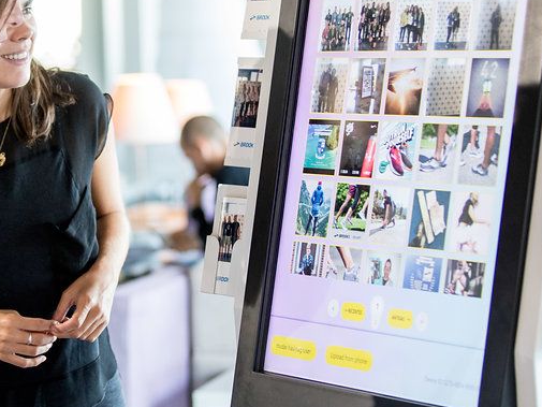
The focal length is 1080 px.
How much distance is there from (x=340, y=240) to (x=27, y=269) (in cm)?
52

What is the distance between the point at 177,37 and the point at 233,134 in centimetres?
799

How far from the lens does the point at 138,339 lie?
3674 millimetres

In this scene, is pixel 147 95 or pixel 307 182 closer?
pixel 307 182

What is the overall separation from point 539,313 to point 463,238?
12 centimetres

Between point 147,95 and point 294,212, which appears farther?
point 147,95

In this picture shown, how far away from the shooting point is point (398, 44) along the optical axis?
4.24 ft

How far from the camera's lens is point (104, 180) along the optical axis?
1.75m

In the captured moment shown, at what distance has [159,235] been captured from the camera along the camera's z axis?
20.5 ft

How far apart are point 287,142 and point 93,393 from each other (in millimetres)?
538

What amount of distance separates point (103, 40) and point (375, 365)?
22.9 ft

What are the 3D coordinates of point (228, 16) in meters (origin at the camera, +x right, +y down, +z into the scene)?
(-0.37, -1.60, 9.23)

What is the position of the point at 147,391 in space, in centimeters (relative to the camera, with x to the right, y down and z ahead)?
(-43, 66, 375)

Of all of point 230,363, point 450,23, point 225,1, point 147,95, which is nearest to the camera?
point 450,23

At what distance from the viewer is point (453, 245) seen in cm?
123

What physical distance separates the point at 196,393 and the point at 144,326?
323 millimetres

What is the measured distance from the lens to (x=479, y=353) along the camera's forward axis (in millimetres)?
1208

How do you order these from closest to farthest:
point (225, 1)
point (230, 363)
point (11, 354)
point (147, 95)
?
point (11, 354)
point (230, 363)
point (147, 95)
point (225, 1)

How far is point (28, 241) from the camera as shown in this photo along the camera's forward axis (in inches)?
61.8

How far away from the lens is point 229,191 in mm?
1433

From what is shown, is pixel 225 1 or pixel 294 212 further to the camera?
pixel 225 1

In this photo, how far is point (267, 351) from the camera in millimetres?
1351

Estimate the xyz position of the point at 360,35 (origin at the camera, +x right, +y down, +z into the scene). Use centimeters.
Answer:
(11, -20, 132)
